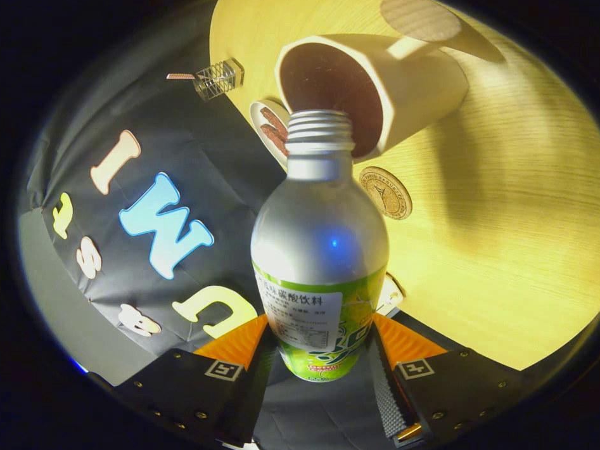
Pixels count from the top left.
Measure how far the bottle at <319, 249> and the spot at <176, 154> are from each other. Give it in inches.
30.2 inches
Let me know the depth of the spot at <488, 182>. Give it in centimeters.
12.9 centimeters
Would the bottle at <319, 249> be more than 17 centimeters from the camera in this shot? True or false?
false
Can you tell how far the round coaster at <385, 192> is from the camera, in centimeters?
28.6 centimeters
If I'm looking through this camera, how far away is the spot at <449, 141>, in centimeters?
14.1 centimeters
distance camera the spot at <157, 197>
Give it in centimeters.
61.8 centimeters
